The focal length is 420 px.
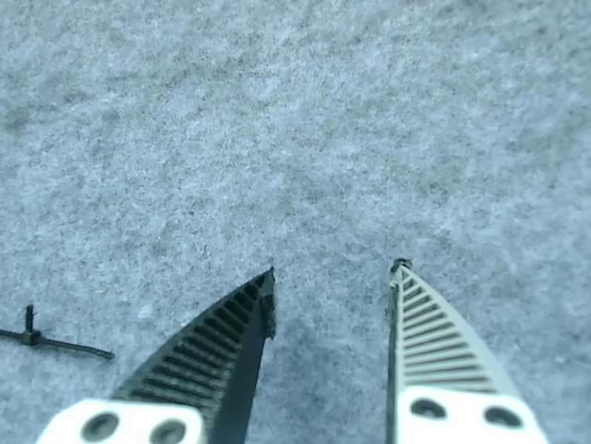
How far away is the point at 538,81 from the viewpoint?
129 millimetres

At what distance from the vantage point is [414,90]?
0.137 meters

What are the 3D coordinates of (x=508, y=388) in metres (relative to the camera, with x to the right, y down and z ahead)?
(0.040, 0.031, 0.078)

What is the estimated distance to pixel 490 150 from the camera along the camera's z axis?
0.128 metres

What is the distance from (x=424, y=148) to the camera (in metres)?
0.133

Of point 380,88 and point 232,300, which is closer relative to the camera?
point 232,300

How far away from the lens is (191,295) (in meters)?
0.141

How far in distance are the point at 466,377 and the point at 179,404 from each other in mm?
56

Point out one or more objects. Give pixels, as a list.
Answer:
- black cable tie (46, 341)

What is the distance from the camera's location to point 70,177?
162 mm

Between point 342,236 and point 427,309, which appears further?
point 342,236

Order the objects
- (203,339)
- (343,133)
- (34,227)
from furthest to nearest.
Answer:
(34,227)
(343,133)
(203,339)

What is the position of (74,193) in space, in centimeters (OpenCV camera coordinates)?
(-8.4, -1.1, 16.1)

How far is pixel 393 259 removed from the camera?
0.128 meters

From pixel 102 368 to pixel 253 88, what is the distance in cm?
11.1

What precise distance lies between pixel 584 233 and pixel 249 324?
97 mm

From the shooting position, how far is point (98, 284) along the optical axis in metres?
0.151

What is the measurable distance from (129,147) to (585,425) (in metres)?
0.169
